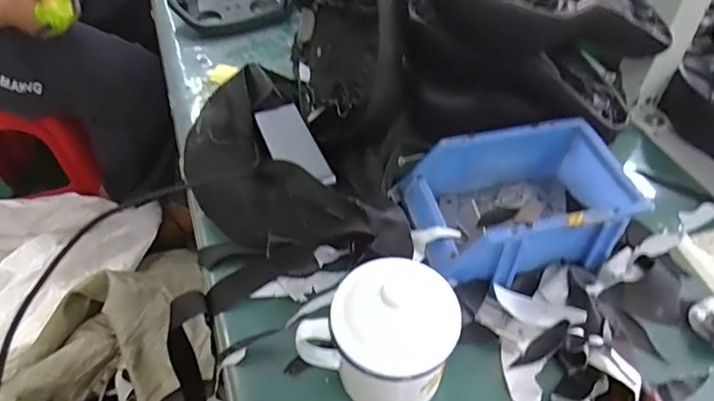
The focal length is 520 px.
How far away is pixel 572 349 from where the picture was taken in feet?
1.294

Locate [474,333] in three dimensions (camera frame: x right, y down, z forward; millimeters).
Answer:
(94, 107, 416)

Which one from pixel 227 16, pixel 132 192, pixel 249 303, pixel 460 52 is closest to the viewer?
pixel 249 303

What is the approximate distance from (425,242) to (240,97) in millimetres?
260

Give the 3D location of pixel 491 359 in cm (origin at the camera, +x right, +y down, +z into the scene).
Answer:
(10.6, 12.5, 40.7)

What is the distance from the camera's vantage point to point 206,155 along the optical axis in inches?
21.31

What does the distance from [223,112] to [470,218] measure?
0.281m

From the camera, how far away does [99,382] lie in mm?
791

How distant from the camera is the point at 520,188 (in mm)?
522

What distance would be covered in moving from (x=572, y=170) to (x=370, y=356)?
297 mm

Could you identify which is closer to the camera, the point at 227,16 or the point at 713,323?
the point at 713,323

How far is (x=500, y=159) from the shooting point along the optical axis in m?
0.498

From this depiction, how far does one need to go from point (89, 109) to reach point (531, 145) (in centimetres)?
103.6

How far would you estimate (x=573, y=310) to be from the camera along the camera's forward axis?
42.8 centimetres

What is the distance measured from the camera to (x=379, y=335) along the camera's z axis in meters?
0.335

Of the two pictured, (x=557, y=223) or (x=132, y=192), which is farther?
(x=132, y=192)

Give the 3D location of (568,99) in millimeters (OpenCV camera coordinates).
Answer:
(202, -96, 493)

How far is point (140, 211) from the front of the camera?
1.061m

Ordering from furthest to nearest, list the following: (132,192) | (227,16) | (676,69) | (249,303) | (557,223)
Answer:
(132,192) > (227,16) > (676,69) > (249,303) > (557,223)

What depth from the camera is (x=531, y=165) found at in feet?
1.694

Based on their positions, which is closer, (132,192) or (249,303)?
(249,303)

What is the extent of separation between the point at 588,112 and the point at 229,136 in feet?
1.161

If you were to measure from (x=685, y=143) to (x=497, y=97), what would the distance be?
0.245 metres
